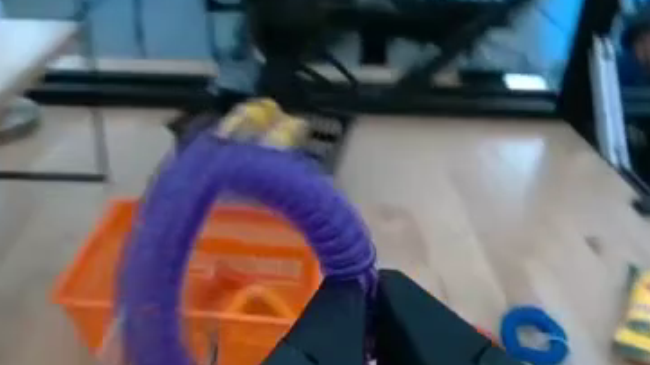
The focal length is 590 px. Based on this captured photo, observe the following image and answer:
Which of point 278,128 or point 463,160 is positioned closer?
point 278,128

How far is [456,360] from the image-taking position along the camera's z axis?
0.070 metres

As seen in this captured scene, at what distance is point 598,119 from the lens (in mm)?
669

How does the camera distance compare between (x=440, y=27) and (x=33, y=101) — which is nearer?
(x=33, y=101)

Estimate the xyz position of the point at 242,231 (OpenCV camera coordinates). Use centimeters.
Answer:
(-6.1, 3.6, 42.5)

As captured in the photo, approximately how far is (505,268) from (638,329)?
110mm

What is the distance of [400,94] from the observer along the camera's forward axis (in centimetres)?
73.1

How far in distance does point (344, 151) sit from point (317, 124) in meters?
0.053

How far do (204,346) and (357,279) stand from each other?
263 millimetres

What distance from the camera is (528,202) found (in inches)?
22.23

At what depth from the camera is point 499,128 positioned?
2.354ft

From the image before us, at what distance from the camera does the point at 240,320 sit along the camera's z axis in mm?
322

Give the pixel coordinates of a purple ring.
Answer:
[224, 263]

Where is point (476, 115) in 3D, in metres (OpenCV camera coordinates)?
(0.190, -0.084, 0.738)

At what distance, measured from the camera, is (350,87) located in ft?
2.430

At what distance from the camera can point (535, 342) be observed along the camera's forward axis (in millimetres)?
395

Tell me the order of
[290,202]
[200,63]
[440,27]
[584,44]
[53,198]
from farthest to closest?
[440,27] → [200,63] → [584,44] → [53,198] → [290,202]

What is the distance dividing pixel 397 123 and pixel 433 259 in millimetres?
269
